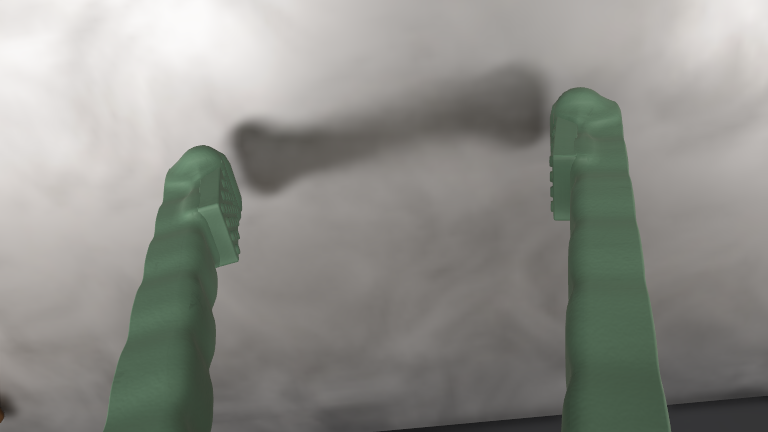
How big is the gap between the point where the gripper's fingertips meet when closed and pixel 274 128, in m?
0.04

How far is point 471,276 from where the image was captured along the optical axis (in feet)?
0.69

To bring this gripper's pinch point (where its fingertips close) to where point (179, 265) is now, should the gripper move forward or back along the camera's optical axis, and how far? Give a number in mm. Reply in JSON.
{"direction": "back", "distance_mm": 54}

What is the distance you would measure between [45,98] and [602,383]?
0.18 metres

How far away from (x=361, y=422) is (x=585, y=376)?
0.638 ft

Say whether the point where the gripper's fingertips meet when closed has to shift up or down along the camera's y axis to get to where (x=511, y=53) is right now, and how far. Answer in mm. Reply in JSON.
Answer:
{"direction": "up", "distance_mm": 30}

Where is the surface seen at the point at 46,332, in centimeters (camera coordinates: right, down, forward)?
(-14.0, 4.8, 22.9)

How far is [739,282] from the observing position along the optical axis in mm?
207

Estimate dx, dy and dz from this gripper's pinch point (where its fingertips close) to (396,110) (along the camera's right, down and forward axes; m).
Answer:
(0.002, -0.014, 0.005)

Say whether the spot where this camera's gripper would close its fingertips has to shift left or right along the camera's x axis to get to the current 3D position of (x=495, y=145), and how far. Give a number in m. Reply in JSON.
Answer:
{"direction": "right", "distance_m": 0.035}

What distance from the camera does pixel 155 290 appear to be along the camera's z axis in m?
0.11

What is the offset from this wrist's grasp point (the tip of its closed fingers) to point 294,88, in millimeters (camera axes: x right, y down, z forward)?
(-30, -21, 2)

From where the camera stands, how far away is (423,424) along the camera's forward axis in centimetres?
25.0

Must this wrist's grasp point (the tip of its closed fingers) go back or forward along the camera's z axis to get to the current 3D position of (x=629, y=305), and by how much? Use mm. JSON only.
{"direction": "back", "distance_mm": 89}

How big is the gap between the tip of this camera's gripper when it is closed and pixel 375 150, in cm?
1.3

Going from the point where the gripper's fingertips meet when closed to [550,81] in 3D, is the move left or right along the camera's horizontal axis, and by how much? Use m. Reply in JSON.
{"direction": "right", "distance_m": 0.050}

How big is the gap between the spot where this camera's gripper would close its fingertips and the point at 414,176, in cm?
2.0

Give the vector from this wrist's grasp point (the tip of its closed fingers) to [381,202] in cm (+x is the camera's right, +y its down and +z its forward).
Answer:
(-0.2, 1.5, 2.2)

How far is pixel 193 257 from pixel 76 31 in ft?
0.31

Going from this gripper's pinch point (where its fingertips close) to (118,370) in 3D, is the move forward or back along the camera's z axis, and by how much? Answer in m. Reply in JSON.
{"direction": "back", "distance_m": 0.082}
